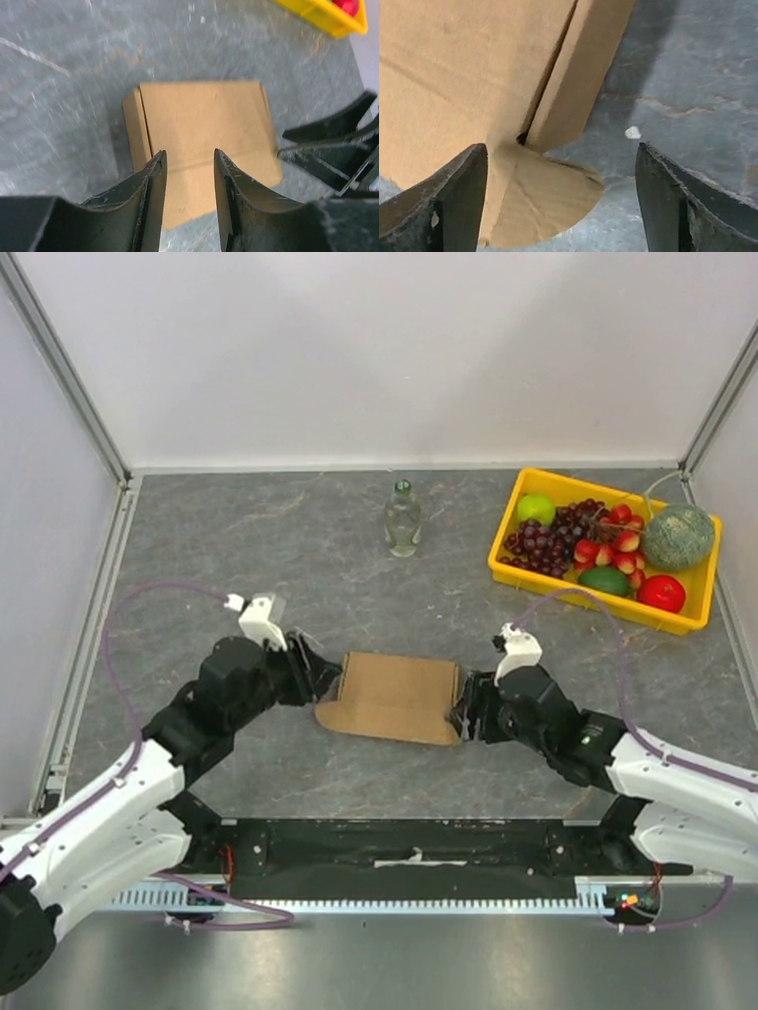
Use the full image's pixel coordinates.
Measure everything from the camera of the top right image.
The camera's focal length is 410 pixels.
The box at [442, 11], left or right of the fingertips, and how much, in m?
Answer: 0.047 meters to the left
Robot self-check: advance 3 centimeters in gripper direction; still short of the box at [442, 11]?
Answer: yes
